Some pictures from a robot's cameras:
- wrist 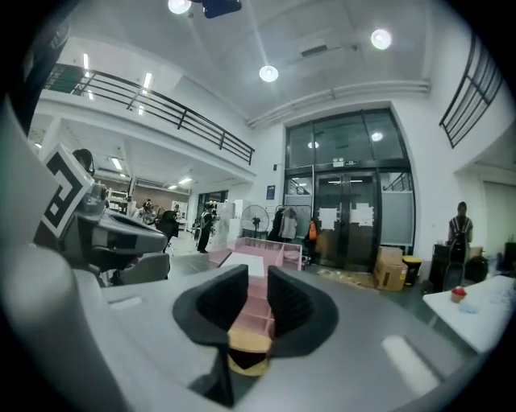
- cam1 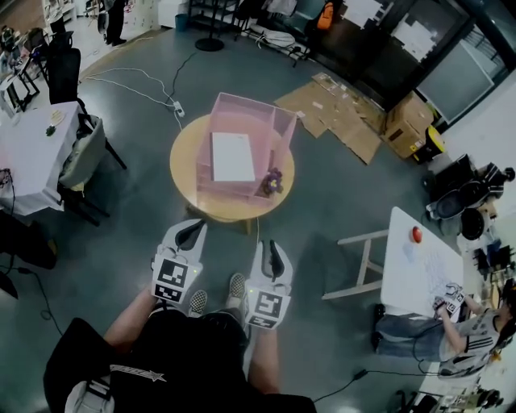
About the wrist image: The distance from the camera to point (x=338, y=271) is 230 cm.
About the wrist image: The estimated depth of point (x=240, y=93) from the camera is 297 cm.
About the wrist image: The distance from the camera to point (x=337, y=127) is 288 cm.
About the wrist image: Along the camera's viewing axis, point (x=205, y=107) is 277 cm out.
